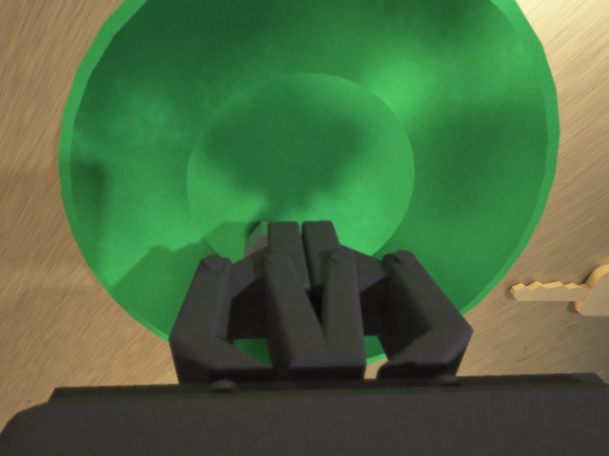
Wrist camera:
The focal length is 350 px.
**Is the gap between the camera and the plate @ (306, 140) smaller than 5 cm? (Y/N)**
N

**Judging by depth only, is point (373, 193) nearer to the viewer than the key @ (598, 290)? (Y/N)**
Y

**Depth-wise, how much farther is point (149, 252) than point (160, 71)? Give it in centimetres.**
2.9 cm

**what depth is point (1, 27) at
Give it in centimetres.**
9.1 cm

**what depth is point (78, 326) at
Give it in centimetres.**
15.0 cm

